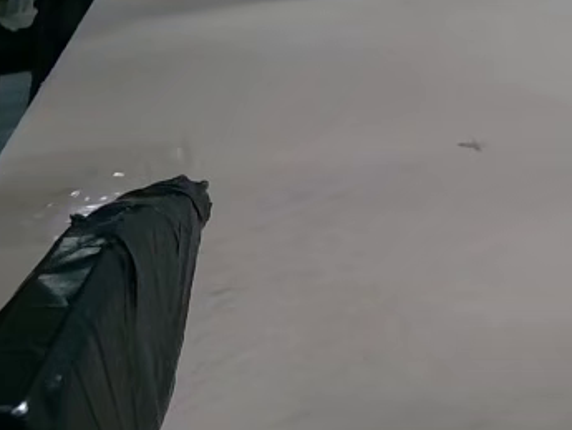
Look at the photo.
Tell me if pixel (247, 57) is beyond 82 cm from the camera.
No
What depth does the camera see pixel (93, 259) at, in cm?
7.3 cm
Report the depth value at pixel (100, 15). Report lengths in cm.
40.5 cm
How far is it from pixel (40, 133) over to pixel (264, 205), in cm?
11.6 cm
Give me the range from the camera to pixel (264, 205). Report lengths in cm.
22.9 cm
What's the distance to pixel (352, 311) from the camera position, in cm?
18.4 cm
